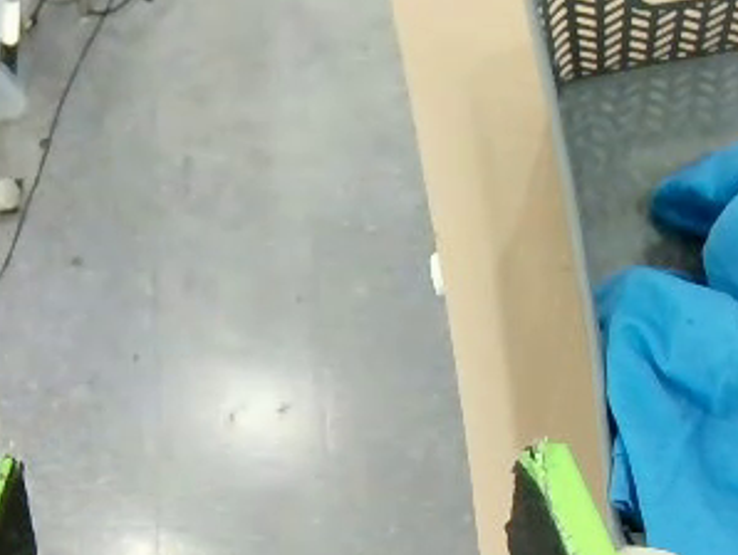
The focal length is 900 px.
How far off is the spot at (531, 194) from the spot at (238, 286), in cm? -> 100.8 centimetres
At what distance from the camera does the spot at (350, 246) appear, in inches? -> 58.3 inches
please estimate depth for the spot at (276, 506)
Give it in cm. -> 139.6 centimetres
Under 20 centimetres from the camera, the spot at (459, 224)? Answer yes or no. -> no
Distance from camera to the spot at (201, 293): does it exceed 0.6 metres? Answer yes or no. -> yes
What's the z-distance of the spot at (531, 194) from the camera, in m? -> 0.545 metres
